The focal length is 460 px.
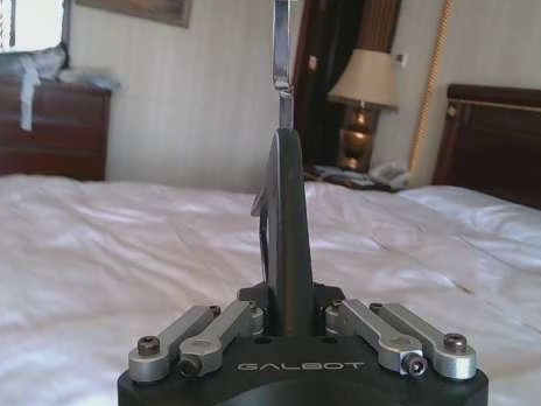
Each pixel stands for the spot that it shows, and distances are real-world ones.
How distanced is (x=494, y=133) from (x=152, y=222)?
1.76m

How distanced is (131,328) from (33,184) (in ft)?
2.93

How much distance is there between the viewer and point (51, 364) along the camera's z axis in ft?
2.00

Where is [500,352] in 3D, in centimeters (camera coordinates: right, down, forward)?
(42.5, 27.7, 85.8)

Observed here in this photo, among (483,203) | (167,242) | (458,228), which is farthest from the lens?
(483,203)

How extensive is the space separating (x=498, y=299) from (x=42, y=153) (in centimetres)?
262.8

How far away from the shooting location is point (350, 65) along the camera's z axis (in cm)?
276.0

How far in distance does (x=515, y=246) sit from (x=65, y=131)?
2533 millimetres

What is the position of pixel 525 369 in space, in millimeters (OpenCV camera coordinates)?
(442, 288, 806)

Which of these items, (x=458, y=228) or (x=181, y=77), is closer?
(x=458, y=228)

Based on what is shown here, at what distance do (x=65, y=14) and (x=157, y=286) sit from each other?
280.3 centimetres

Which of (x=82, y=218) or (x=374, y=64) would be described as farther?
(x=374, y=64)

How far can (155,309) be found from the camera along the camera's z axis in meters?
0.79

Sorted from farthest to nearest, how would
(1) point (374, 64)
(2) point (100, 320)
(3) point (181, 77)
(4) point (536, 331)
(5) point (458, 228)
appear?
(3) point (181, 77) > (1) point (374, 64) > (5) point (458, 228) > (4) point (536, 331) > (2) point (100, 320)

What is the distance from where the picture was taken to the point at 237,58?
371.2 cm

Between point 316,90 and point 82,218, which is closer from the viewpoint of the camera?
point 82,218

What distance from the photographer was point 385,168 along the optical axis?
8.624ft

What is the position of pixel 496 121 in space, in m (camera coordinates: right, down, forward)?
(1.094, -0.394, 2.229)

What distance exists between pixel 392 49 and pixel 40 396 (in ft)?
9.41

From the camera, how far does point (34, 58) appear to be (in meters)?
2.65

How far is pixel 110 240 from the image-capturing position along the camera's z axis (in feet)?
3.60

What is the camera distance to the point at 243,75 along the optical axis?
12.377 feet

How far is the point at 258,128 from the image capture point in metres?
3.98
